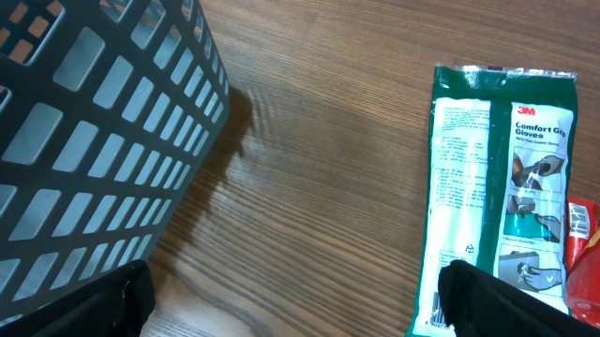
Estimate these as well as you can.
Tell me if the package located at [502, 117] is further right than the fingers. Yep.
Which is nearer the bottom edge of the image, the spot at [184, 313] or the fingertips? The spot at [184, 313].
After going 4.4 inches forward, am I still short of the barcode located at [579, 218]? Yep.
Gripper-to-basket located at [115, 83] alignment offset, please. Left 3.6 inches / up 1.7 inches.
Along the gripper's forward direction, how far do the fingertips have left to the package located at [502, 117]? About 8.8 inches.
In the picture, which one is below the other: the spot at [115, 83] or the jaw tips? The jaw tips.
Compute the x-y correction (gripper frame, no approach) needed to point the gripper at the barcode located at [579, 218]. Right 10.5 inches / down 3.8 inches.
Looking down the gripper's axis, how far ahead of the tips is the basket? About 3.3 inches.
